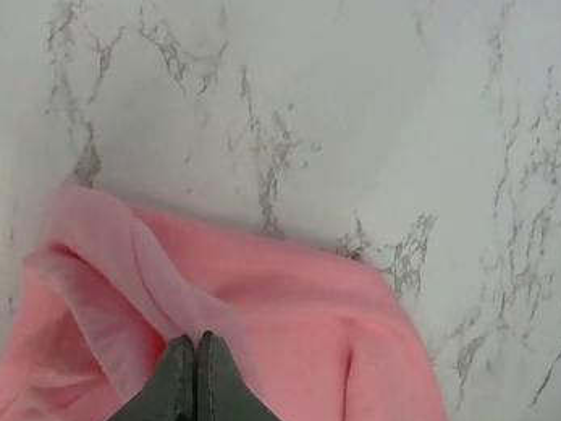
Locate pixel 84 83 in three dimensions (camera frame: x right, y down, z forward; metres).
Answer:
(-0.088, -0.057, 0.282)

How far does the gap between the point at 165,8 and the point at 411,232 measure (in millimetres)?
183

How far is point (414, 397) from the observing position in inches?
14.60

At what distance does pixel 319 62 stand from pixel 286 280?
0.372 feet

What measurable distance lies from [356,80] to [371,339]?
0.459ft

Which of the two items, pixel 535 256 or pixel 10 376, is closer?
pixel 10 376

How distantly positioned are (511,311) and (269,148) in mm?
202

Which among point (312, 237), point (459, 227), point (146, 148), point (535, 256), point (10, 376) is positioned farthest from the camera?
point (535, 256)

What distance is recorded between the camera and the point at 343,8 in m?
0.344

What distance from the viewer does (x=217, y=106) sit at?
314mm

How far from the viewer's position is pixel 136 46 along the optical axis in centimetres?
29.3

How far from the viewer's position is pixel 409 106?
0.368m

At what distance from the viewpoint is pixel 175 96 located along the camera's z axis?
0.995 ft

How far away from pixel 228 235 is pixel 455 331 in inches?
6.70

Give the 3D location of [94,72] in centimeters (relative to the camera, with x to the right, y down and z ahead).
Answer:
(-8.4, -6.2, 28.4)

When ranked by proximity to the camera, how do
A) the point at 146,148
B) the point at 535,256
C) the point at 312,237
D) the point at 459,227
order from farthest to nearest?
the point at 535,256, the point at 459,227, the point at 312,237, the point at 146,148

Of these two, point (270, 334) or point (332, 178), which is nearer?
point (270, 334)

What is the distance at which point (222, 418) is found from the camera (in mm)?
92

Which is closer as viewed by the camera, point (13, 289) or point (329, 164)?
point (13, 289)

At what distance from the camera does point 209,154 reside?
1.028ft

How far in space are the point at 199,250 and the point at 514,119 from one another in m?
0.219

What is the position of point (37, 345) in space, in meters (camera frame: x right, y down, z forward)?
(-0.104, 0.058, 0.259)

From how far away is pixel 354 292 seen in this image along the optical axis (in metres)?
0.344
